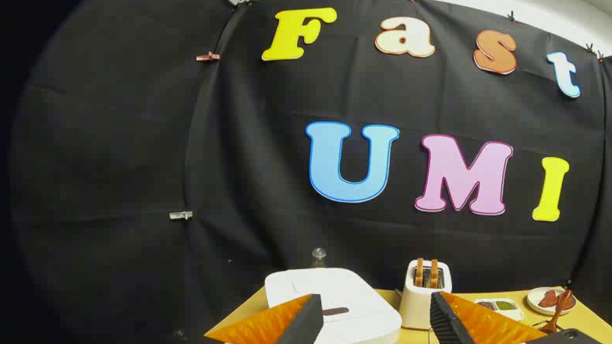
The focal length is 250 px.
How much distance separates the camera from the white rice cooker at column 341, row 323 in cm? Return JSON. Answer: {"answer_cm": 33.1}
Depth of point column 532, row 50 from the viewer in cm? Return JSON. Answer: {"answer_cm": 58.5}
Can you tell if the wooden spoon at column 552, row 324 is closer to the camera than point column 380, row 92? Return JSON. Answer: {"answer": true}
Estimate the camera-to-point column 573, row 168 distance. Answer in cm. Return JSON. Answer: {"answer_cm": 49.4}
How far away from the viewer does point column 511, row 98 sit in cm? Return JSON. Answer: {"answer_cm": 64.0}
